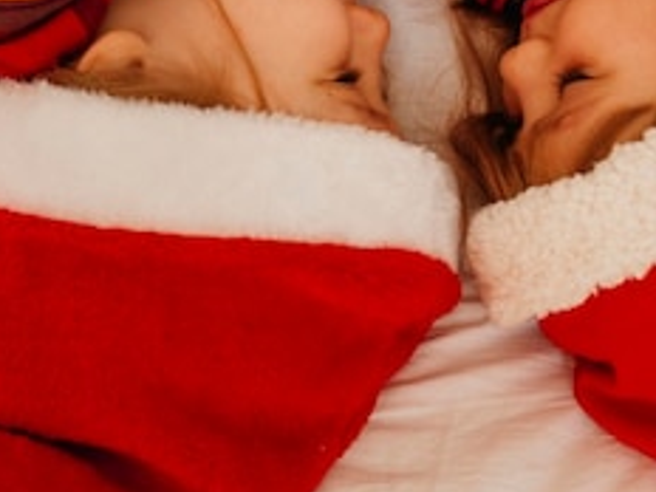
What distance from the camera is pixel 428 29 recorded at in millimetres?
1087

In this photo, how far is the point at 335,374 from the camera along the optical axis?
90 centimetres

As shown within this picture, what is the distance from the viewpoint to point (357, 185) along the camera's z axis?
0.91 m

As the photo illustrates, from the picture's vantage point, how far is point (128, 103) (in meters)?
0.90

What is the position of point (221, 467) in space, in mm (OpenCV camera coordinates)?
(-58, 123, 861)

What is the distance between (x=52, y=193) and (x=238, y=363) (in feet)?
0.49

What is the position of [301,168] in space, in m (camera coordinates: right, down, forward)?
(-0.02, -0.05, 0.90)

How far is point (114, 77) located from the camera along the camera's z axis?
3.09ft

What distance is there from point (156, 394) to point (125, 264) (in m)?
0.08

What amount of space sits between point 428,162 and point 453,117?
13 centimetres

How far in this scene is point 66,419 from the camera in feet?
2.83

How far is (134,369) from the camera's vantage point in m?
0.87

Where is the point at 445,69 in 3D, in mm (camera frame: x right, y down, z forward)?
(84, -127, 1074)

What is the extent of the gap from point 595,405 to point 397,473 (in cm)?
13

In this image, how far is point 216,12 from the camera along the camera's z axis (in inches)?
37.9

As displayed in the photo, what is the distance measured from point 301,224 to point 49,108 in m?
0.16

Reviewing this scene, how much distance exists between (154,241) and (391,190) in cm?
14

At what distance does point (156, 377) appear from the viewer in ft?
2.86
